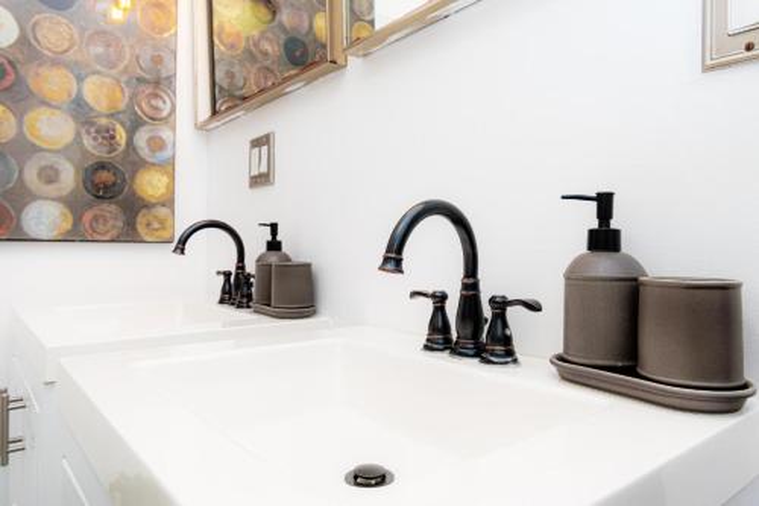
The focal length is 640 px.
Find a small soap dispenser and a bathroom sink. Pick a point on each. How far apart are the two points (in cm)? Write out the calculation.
Small soap dispenser: at (601, 295), depth: about 63.7 cm
Bathroom sink: at (126, 328), depth: about 102.1 cm
Gap across the image: about 63.3 cm
Depth gap = 102.1 - 63.7 = 38.4 cm
Straight-line distance = sqrt(gap across the image^2 + depth gap^2) = sqrt(63.3^2 + 38.4^2) = 74.0 cm
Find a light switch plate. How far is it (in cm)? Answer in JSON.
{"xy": [261, 161], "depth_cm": 136.0}
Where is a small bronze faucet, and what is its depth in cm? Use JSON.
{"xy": [469, 278], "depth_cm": 79.0}
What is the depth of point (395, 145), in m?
0.99
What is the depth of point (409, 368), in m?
0.80
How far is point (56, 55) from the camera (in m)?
1.39
